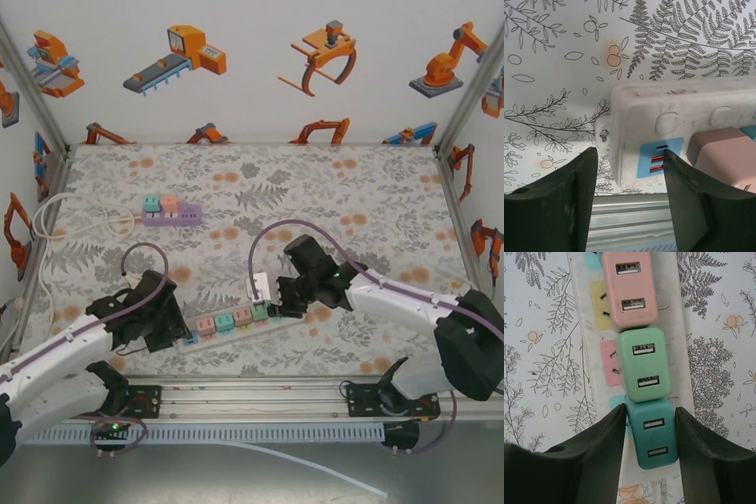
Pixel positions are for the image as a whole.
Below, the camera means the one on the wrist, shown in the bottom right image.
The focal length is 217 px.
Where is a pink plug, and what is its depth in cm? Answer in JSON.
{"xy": [629, 287], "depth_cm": 12.5}
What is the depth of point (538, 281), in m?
0.172
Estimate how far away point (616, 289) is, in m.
0.124
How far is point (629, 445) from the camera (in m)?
0.179
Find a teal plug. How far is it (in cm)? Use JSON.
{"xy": [651, 436], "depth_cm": 13.1}
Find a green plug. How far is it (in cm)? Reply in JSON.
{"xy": [643, 364], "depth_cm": 12.7}
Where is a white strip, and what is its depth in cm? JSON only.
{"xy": [597, 353], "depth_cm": 18.0}
